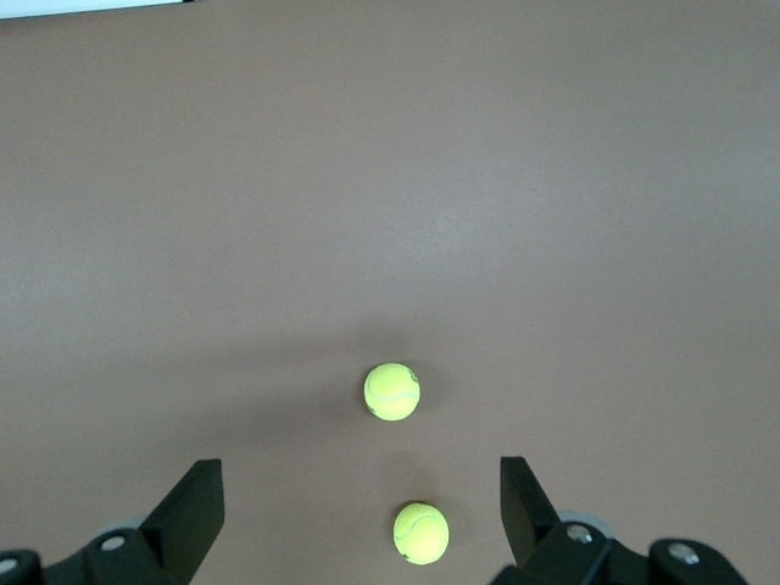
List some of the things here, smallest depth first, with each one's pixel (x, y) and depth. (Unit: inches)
1. yellow tennis ball: [391, 390], 21.3 in
2. yellow tennis ball: [421, 531], 21.5 in

